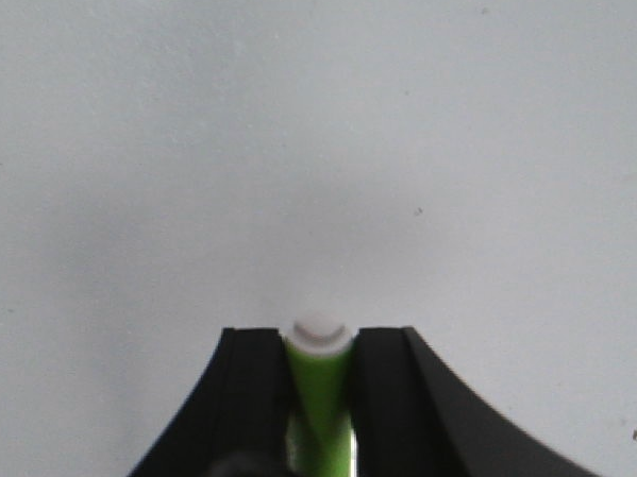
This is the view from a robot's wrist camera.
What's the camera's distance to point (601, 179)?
approx. 21.6cm
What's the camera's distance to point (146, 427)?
approx. 21.2cm
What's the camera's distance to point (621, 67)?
approx. 21.6cm
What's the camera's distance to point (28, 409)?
approx. 21.1cm
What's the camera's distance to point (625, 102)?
approx. 21.7cm
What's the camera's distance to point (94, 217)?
approx. 21.2cm
